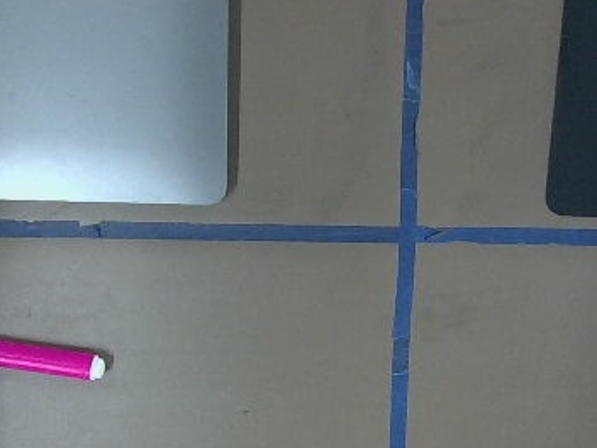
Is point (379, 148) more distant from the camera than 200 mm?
yep
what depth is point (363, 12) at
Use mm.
454
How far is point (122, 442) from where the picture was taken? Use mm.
476
